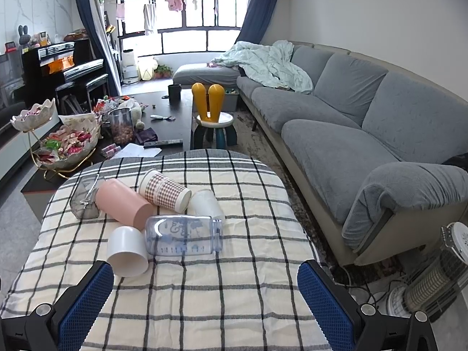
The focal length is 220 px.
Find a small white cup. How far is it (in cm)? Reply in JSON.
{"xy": [206, 203], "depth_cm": 41.5}
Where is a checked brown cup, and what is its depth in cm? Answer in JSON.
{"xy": [164, 191], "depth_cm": 42.8}
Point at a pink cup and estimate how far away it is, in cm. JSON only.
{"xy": [123, 203], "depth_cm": 39.7}
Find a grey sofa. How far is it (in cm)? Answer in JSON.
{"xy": [364, 138], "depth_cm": 96.4}
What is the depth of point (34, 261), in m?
0.346
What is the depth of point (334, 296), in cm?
7.2
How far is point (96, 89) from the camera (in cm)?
260.2
